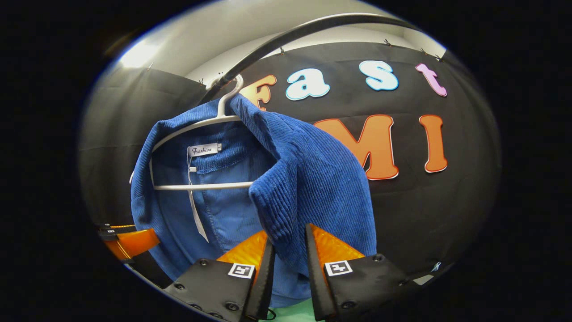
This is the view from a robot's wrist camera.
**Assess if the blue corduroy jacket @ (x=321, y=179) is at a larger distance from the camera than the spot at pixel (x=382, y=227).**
No

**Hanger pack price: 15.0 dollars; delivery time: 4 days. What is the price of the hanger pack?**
The hanger pack costs 15.0 dollars.

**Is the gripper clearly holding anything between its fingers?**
No, the gripper's fingers are apart and nothing is clearly held between them.

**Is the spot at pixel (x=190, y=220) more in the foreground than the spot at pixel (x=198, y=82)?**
Yes

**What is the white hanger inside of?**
The white hanger is inside a blue corduroy garment.

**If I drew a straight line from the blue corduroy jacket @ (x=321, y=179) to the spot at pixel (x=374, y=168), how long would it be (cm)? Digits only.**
48.6

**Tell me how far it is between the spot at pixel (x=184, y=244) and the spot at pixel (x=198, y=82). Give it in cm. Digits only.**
126.8

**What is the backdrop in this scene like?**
The backdrop is a black sheet with colourful cut-out letters on it.

